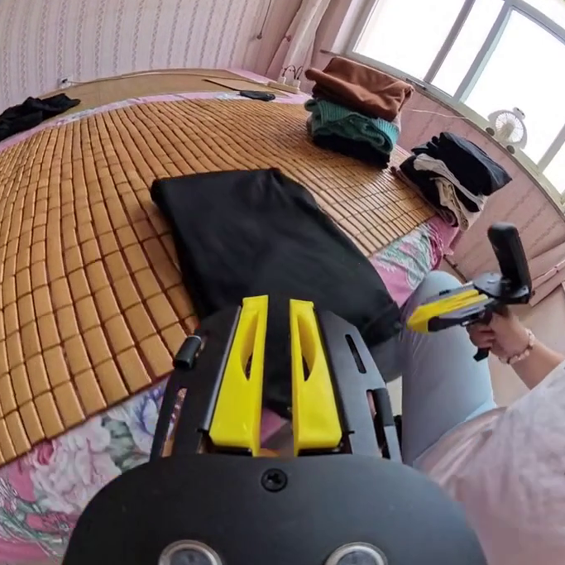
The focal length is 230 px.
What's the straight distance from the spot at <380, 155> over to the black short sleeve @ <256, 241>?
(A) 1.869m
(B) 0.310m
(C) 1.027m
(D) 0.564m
D
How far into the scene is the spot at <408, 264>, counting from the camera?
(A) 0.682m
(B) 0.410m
B
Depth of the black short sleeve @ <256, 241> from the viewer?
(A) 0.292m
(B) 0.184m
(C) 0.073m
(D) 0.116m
A
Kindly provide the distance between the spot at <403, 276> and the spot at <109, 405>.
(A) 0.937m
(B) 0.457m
B
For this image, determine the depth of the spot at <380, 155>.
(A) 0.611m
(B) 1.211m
A
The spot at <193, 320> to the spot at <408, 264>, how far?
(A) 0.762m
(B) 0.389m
B
